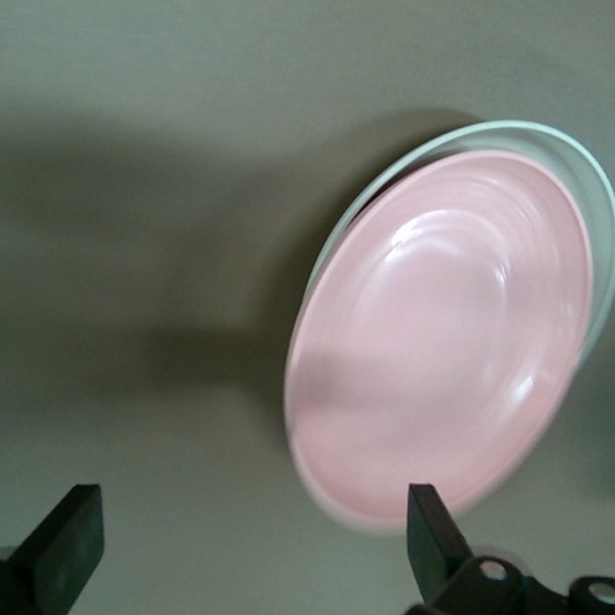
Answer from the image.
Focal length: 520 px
- how far in front of the tool tip is the pink plate seen at (437,340), along the approach
(in inches) Round it. Leave out the unit.
= 5
- What horizontal-and-vertical displacement aligns the gripper with the pink plate seen at (437,340)? (in inches) Round it.
= right 4, up 1
